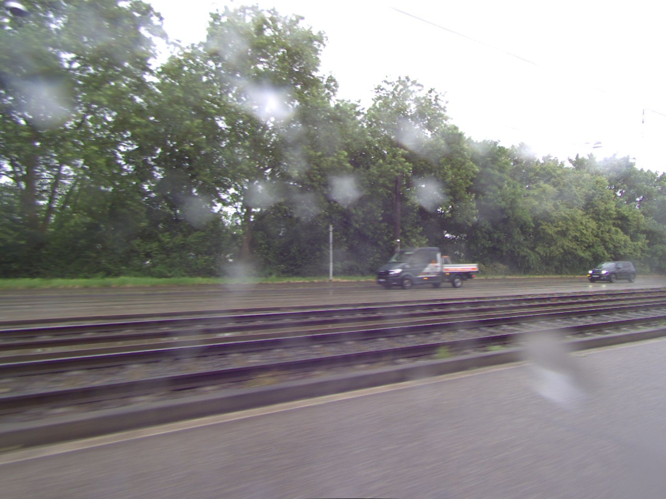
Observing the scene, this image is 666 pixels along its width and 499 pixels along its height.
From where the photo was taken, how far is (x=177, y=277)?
2279cm

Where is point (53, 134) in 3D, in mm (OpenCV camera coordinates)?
(-13050, -5208, 20047)

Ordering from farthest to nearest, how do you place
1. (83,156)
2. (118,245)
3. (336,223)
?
1. (336,223)
2. (118,245)
3. (83,156)

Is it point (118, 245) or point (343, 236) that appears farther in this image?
point (343, 236)

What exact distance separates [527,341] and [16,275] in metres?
24.1

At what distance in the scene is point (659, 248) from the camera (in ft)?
146

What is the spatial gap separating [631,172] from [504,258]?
24.1 m

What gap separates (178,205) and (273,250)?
24.7 ft

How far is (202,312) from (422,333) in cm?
530

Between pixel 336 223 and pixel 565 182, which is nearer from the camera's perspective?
pixel 336 223

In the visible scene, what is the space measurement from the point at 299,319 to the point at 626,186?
5390cm

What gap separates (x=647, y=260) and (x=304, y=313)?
49818 mm

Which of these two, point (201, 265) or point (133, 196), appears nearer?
point (133, 196)

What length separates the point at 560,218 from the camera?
121 feet

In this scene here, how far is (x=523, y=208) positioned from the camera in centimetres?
3460

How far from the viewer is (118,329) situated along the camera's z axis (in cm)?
825

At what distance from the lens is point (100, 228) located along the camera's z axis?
1052 inches

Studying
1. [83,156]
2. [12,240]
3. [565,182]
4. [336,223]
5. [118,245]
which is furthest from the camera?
[565,182]

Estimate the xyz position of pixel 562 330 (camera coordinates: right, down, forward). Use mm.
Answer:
(4561, 1548, 7890)

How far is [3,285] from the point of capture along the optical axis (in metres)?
19.4

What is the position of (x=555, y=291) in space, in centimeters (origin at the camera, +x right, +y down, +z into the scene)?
(913, 164, 1632)

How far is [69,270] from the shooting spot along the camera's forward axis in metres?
24.3

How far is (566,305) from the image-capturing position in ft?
37.5
